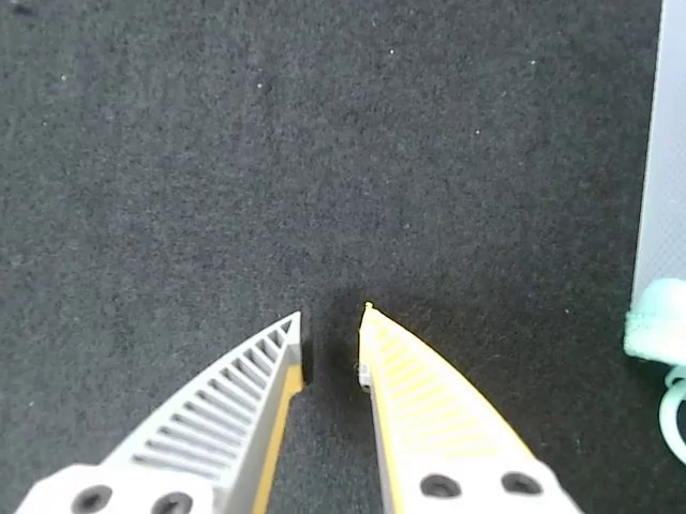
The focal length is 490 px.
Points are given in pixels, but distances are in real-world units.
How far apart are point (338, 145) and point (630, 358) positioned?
4.35 inches

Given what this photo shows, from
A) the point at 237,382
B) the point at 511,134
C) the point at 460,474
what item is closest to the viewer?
the point at 460,474

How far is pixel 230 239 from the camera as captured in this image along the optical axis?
161mm

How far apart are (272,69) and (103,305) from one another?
0.10 metres

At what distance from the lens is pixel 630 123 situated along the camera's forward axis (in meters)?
0.15

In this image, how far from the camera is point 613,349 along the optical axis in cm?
14.7

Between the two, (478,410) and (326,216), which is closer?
(478,410)

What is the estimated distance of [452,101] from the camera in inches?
6.10

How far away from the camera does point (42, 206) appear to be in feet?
0.55

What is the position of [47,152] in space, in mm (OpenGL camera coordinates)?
(-97, 34, -167)

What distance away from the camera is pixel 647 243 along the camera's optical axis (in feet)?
0.48

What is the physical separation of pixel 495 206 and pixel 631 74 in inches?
2.27

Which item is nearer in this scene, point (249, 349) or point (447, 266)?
point (249, 349)

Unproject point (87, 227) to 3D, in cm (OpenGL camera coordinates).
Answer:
(-8.2, 0.8, -16.5)

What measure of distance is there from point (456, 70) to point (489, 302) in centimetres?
7.4

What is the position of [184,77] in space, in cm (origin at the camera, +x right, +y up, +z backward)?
(-4.9, 5.8, -16.4)

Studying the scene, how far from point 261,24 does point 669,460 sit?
18.6cm

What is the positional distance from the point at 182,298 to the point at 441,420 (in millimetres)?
101

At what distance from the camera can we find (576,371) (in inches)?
5.81

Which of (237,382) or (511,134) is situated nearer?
(237,382)

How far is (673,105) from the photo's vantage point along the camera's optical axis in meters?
0.15

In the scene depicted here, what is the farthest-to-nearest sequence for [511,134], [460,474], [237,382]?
[511,134] → [237,382] → [460,474]

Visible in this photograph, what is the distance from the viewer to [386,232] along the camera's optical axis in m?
0.15
